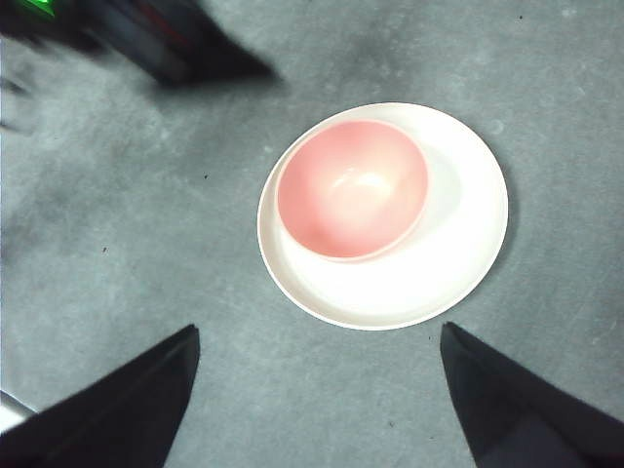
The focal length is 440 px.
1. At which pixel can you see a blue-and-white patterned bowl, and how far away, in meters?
Blue-and-white patterned bowl not visible.
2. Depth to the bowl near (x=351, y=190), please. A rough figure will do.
0.40 m.
